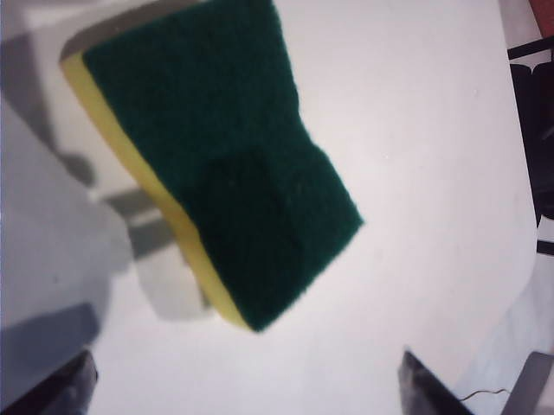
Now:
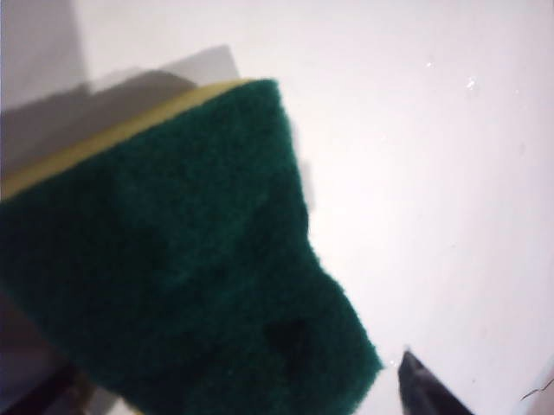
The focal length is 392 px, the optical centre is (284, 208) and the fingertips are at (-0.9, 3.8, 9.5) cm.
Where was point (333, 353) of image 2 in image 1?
[325, 201]
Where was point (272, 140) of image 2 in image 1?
[269, 27]
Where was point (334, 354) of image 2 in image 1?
[325, 203]
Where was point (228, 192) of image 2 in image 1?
[241, 58]
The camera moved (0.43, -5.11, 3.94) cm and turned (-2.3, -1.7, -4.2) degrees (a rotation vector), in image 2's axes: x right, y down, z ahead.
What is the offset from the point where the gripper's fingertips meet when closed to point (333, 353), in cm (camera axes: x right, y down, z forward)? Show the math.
Same point in image 1: (325, 201)
Lens distortion: small
Corrected for the turn = (325, 201) rotated by (2.3, 1.7, 4.2) degrees = (338, 189)
Disparity in y = 189 - 353 = -164 px
Pixels from centre = 189 - 208 = -19 px
Depth = (focal length × move down - pixels from centre × move ahead) / disparity = (392 × (-5.11) - (-19) × 3.94) / (-164) = (-2003.12 - (-74.86)) / (-164) = -1928.26 / (-164) = 11.8 cm
Right of the camera = (x - centre x) × depth / focal length = (333 - 284) × 11.8 / 392 = 1.5 cm
Down from the camera = (y - centre y) × depth / focal length = (353 - 208) × 11.8 / 392 = 4.4 cm
Offset = (right, down, depth) - fingertips = (1.5, 4.4, 11.8) - (-0.9, 3.8, 9.5) = (2.4, 0.6, 2.3) cm
Between the fingers? no
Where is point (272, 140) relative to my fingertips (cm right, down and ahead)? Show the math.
Same point in image 1: (269, 27)
Lens distortion: small
Corrected for the turn = (269, 27) rotated by (2.3, 1.7, 4.2) degrees = (295, 7)
Disparity in y = 7 - 140 = -133 px
Pixels from centre = 7 - 208 = -201 px
Depth = (focal length × move down - pixels from centre × move ahead) / disparity = (392 × (-5.11) - (-201) × 3.94) / (-133) = (-2003.12 - (-791.94)) / (-133) = -1211.18 / (-133) = 9.1 cm
Right of the camera = (x - centre x) × depth / focal length = (272 - 284) × 9.1 / 392 = -0.3 cm
Down from the camera = (y - centre y) × depth / focal length = (140 - 208) × 9.1 / 392 = -1.6 cm
Offset = (right, down, depth) - fingertips = (-0.3, -1.6, 9.1) - (-0.9, 3.8, 9.5) = (0.6, -5.4, -0.4) cm
Between the fingers? no
